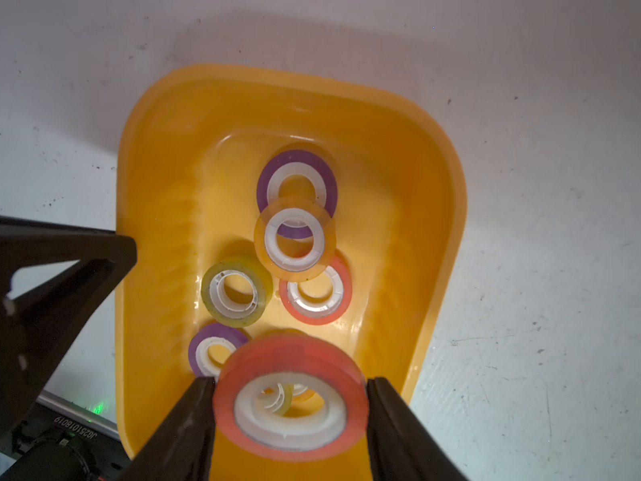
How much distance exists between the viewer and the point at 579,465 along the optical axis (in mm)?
219

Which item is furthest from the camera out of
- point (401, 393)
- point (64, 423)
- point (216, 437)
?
point (64, 423)

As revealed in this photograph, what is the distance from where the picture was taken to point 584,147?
0.171 meters

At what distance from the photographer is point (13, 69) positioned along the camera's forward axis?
179mm

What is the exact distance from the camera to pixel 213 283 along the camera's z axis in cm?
18.8

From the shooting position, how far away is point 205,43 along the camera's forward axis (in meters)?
0.169

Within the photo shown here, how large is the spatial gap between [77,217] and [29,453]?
0.747 ft

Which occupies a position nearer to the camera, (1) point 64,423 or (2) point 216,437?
(2) point 216,437

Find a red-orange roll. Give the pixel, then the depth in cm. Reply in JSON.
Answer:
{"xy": [291, 354], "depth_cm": 8.3}

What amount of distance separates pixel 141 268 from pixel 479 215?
0.215 metres

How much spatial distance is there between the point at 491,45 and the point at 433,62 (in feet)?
0.104

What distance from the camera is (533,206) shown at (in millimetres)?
180

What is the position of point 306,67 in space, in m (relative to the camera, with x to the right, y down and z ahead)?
(-0.009, -0.101, 0.168)

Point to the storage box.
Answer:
(444, 199)

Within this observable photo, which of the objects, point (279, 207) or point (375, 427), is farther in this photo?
point (279, 207)

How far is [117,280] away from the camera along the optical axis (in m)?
0.132

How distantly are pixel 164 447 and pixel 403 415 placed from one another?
6.1 centimetres

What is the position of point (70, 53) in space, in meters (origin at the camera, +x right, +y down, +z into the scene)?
(-0.176, -0.123, 0.174)

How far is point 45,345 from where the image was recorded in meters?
0.101
